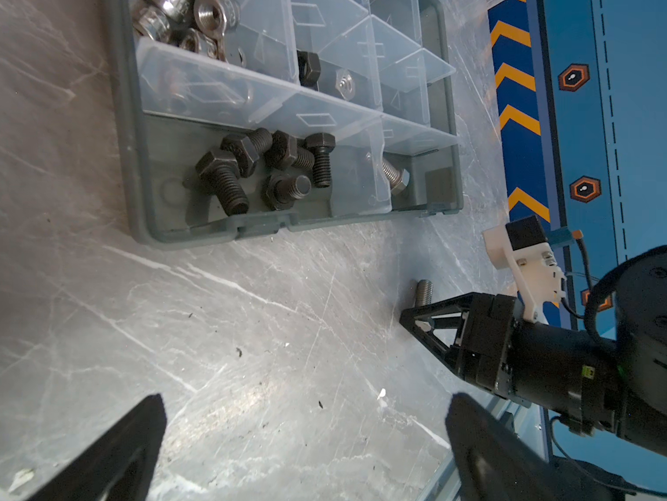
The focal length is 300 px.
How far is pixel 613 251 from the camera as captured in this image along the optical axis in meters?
0.593

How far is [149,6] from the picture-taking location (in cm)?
13.2

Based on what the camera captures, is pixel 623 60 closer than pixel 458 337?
No

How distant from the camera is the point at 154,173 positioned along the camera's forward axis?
0.146 metres

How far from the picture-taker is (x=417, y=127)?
0.237 metres

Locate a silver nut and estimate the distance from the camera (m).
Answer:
[345,84], 0.215 m

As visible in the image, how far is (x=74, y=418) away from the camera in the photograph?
122 millimetres

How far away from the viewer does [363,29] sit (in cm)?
19.8

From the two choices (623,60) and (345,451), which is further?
(623,60)

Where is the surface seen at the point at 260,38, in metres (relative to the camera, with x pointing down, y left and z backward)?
(-0.111, 0.041, -0.160)

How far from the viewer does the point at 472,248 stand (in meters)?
0.469

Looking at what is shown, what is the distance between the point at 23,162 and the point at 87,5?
0.078 meters

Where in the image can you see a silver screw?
(396,175)

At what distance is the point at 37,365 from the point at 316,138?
7.44 inches

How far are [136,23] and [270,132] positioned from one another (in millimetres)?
88

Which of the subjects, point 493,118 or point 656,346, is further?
point 493,118

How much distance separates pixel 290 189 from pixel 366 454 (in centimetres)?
22.5

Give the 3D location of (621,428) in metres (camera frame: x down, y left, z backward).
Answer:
(0.100, -0.171, -0.198)

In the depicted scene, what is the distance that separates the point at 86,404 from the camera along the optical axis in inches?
4.92

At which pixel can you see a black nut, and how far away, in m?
(308, 68), 0.206 m
